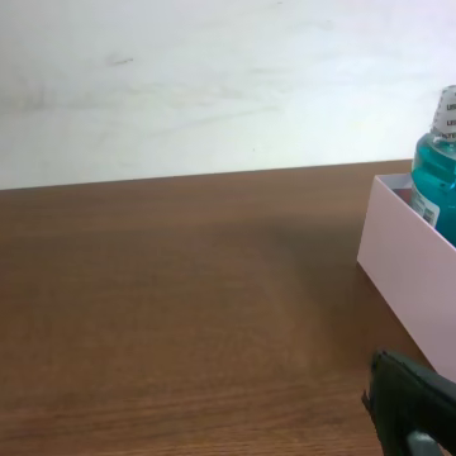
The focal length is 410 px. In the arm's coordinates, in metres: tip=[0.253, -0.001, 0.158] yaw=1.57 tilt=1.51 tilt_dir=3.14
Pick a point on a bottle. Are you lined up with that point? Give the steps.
Bottle: pixel (447, 172)
Where the gripper would land if lowered vertically: below the image
Offset right in the image ~ 0.196 m
Offset up in the image ~ 0.210 m
Image right, in the arm's axes = (cos(yaw), sin(yaw)) = (cos(1.57), sin(1.57)) = (0.001, 1.000)
Image up, in the arm's axes = (-sin(yaw), cos(yaw)) = (-1.000, 0.001)
Move = offset right * image right + offset up * image up = 0.196 * (0.001, 1.000) + 0.210 * (-1.000, 0.001) = (-0.210, 0.196) m
Goal = tip + move = (0.253, -0.001) + (-0.210, 0.196) = (0.043, 0.195) m
Length of the move = sqrt((-0.210)**2 + 0.196**2) = 0.287 m
Lined up (within 0.02 m)? 0.287 >= 0.02, so no
